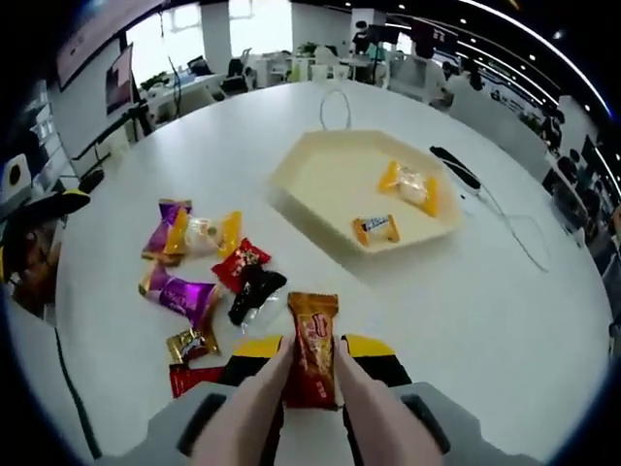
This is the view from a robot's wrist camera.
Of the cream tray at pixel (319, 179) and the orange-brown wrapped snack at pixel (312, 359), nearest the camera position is the orange-brown wrapped snack.
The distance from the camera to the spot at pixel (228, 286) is 5.9 inches.
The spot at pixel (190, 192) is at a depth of 8.9 inches.
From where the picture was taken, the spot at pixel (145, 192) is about 9.2 inches away.
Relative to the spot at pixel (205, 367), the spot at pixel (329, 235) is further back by 3.1 inches.
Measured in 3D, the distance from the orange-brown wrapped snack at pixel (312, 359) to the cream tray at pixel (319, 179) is 7.3 inches.
